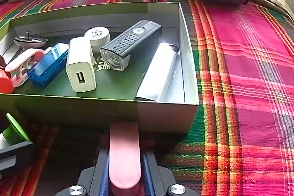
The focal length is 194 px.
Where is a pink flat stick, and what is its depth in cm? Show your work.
Location: (124, 157)
Edge pixels: (108, 161), (140, 161)
Span in pixels = 140 - 108 = 32 px
Physical span ≈ 1.7 cm
Depth = focal length * physical span / span in pixels = 194 * 1.7 / 32 = 10.3 cm
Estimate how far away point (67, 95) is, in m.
0.169
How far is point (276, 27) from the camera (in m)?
0.228
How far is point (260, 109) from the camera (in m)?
0.139
